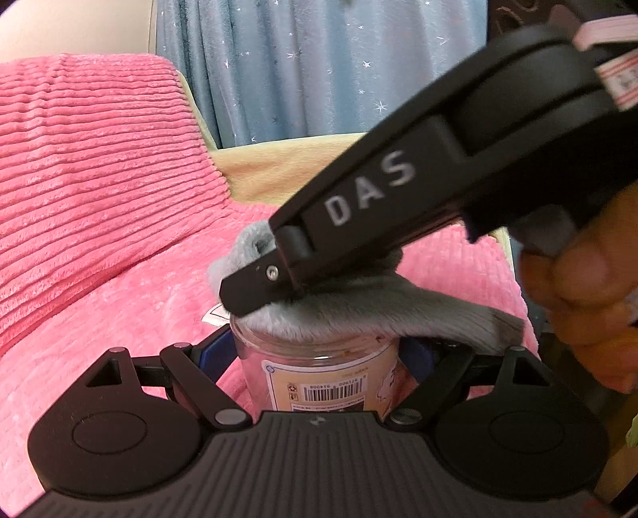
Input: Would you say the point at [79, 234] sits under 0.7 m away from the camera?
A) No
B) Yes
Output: B)
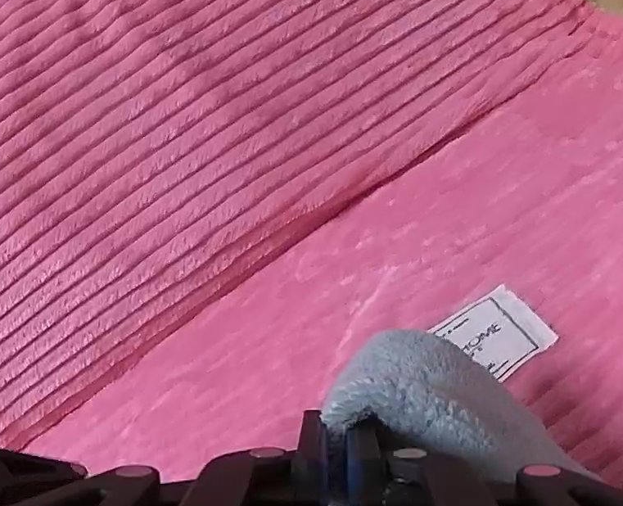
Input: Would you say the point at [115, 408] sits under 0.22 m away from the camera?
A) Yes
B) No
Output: B)
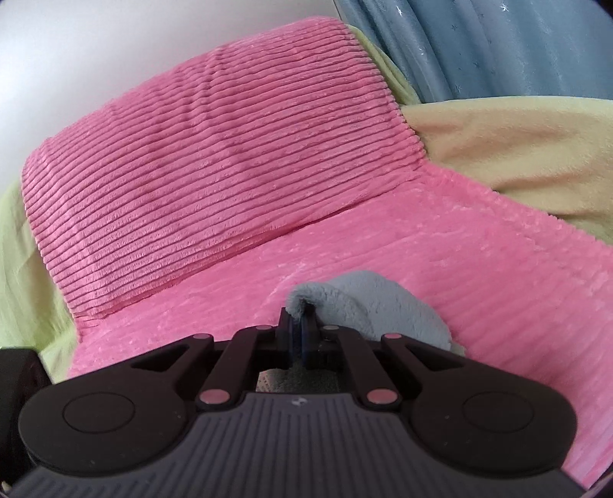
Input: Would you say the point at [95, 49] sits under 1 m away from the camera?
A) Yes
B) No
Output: A)
